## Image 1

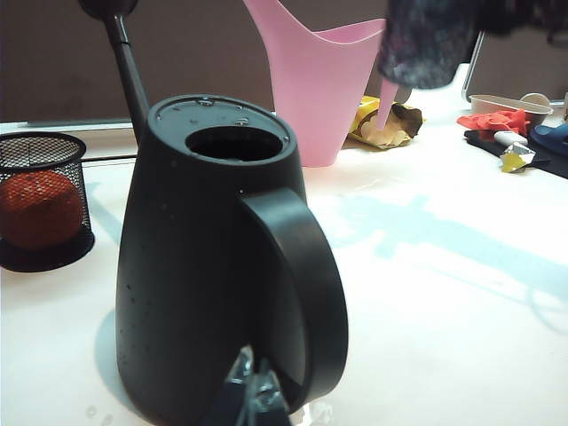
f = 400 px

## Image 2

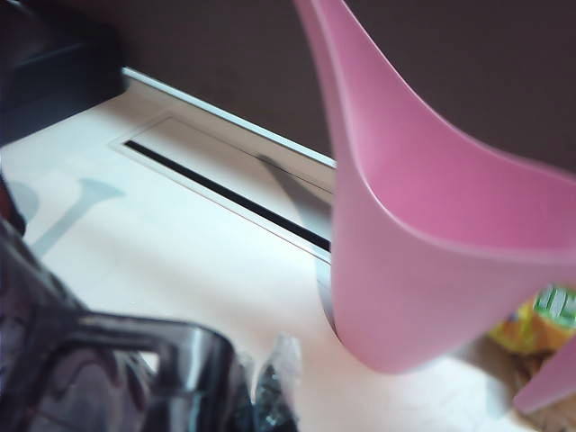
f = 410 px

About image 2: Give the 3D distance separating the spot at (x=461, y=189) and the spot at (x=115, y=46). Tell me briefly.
0.52 m

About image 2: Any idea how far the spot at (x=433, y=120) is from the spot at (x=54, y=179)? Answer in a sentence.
I get 0.42 m.

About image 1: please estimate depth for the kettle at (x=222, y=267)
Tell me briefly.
0.19 m, roughly.

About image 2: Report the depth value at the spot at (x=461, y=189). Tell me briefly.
Somewhere near 0.30 m.

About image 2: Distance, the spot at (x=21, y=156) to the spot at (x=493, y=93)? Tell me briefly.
Roughly 0.53 m in a straight line.

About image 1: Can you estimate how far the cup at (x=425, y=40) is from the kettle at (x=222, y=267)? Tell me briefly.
Estimated: 0.25 m.

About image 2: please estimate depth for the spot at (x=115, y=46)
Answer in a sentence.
The spot at (x=115, y=46) sits about 0.58 m away.

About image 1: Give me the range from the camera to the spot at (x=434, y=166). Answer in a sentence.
I'd estimate 0.68 m.

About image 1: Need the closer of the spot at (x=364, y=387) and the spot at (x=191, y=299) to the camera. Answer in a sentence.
It's the spot at (x=191, y=299).

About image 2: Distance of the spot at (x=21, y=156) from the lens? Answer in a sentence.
It's roughly 0.50 m from the lens.

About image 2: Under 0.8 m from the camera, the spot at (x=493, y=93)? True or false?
True.

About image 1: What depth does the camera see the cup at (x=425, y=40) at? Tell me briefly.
Depth: 0.32 m.

